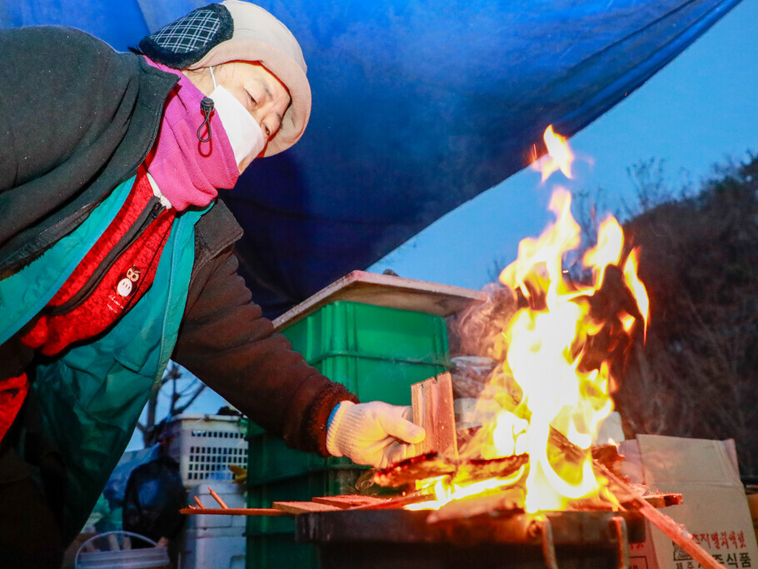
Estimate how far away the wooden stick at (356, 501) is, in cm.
165.9
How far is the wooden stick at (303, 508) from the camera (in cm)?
155.0
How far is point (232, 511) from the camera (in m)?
1.593
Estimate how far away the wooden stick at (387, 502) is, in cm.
152.1
